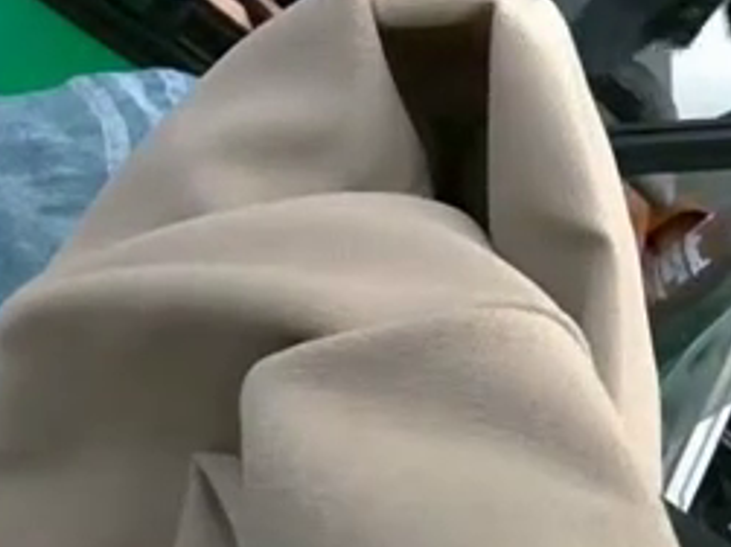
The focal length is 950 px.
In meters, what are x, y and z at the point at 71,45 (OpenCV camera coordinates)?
(-0.127, -0.099, 0.426)

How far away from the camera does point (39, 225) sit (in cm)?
27.5

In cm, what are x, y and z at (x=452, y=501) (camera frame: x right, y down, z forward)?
(0.6, 1.7, 6.8)

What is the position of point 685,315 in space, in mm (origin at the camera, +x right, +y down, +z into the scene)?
(172, 23, 494)

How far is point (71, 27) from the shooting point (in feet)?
1.426

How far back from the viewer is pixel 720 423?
512 mm

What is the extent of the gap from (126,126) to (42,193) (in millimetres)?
48

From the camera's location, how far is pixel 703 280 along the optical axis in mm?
485

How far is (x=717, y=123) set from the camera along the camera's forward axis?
0.449 meters

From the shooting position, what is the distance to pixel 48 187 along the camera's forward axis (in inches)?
11.56

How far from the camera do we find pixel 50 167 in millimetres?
301

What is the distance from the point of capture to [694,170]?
18.16 inches

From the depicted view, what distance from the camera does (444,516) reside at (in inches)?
2.66
